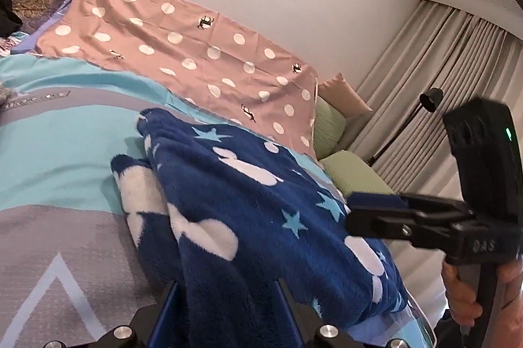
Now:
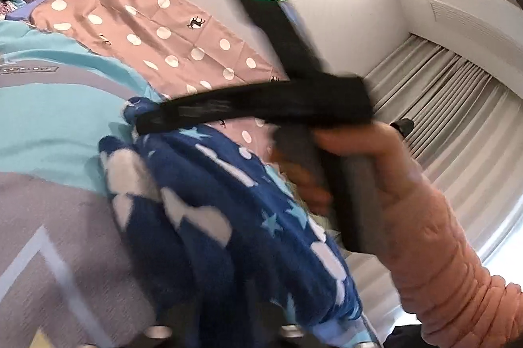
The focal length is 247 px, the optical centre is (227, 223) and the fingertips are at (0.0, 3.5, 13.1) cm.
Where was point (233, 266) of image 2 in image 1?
[238, 276]
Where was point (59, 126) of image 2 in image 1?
[73, 151]
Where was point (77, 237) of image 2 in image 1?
[92, 260]
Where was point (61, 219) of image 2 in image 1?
[77, 244]
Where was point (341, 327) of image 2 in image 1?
[383, 322]
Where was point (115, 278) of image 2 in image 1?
[131, 297]
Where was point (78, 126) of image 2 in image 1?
[92, 148]
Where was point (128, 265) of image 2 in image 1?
[144, 283]
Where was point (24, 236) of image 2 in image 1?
[42, 265]
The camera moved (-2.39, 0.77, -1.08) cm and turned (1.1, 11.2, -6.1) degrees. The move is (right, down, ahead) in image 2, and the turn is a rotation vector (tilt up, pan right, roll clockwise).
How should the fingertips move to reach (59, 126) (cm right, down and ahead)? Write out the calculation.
Same point in image 1: (73, 151)
Lens distortion: too large to triangulate
Depth ≈ 19.8 cm
Right of the camera ≈ -17.5 cm
Down from the camera ≈ -10.2 cm
Offset = (right, down, depth) − fingertips = (-17.5, -10.2, 19.8) − (0.0, 3.5, 13.1) = (-17.5, -13.7, 6.7) cm
Between the fingers? no
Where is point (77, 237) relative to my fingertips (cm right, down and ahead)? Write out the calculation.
Same point in image 1: (92, 260)
Lens distortion: noticeable, but triangulation still works here
Without the rotation = (92, 260) rotated by (-1.1, -11.2, 6.1) degrees = (16, 251)
Parallax in x = 16 − 77 = -61 px
Pixels from centre = 16 − 227 = -211 px
Depth = (focal length × move right − pixels from centre × move ahead) ÷ parallax = (247 × (-2.39) − (-211) × (-1.08)) ÷ (-61) = (-590.33 − 227.88) ÷ (-61) = -818.21 ÷ (-61) = 13.4 cm
Right of the camera ≈ -9.4 cm
Down from the camera ≈ 0.9 cm
Offset = (right, down, depth) − fingertips = (-9.4, 0.9, 13.4) − (0.0, 3.5, 13.1) = (-9.4, -2.6, 0.3) cm
Between the fingers? no
